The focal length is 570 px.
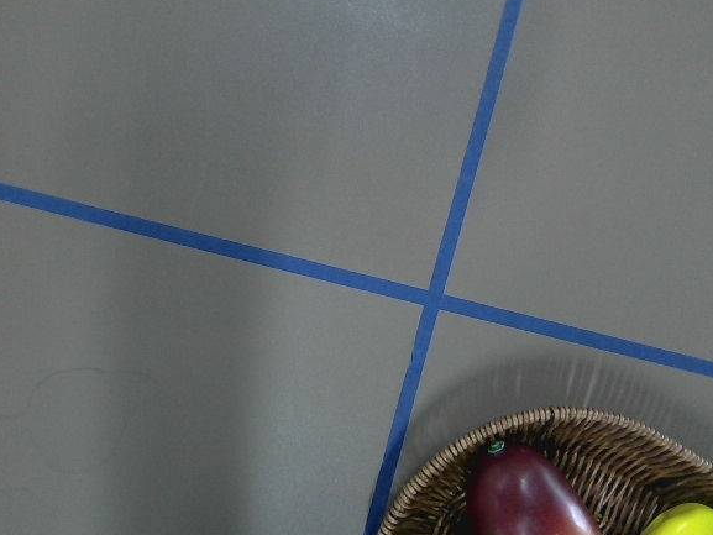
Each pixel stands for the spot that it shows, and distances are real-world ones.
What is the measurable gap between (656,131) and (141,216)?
328 millimetres

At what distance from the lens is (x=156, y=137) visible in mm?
345

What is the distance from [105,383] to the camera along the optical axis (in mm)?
354

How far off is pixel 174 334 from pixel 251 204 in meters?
0.094

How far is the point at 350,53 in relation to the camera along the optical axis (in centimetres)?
34.8

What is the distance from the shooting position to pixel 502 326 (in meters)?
0.367

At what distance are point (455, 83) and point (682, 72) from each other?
0.146m

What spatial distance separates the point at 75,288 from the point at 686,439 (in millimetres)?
405

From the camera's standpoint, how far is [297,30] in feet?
1.133

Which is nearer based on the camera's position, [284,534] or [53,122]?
[53,122]

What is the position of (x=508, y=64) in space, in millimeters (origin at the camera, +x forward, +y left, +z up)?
(355, -94, 126)

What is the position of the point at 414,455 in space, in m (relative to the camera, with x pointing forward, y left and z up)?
(0.369, -0.037, -0.121)

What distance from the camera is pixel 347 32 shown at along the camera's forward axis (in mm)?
347

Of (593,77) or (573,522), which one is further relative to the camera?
(593,77)

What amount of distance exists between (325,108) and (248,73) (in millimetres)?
51

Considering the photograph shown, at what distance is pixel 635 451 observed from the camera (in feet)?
1.148

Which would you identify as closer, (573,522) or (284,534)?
(573,522)

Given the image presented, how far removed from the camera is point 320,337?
360 mm

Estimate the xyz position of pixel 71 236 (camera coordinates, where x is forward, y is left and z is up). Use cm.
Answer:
(34.6, 17.4, 1.9)

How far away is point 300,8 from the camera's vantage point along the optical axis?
34.5cm

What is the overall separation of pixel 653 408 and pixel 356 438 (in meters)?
0.196
